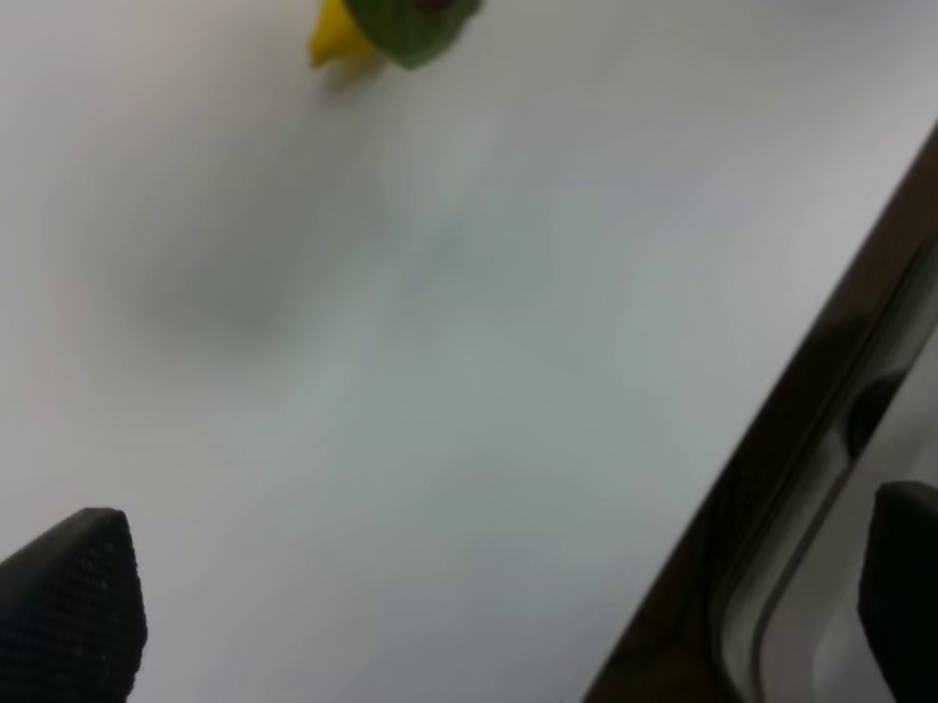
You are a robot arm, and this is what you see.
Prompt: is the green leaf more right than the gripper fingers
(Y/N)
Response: N.

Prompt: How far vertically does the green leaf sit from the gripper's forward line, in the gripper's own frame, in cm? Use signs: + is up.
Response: 5.4

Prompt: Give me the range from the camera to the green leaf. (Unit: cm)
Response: 25.2

